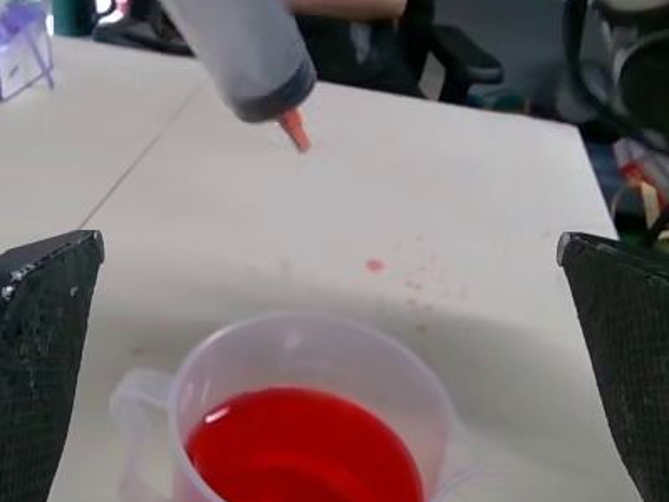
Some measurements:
1. Check which of the surface at x=19, y=264 and the surface at x=200, y=494 is farther from the camera.
the surface at x=200, y=494
2. Check which of the surface at x=637, y=447 and the surface at x=471, y=319 is farther from the camera.
the surface at x=471, y=319
3. Check which of the surface at x=304, y=323 and the surface at x=413, y=269 is farther from the camera.
the surface at x=413, y=269
4. Check whether the distance from the camera to the surface at x=364, y=24 exceeds 57cm.
yep
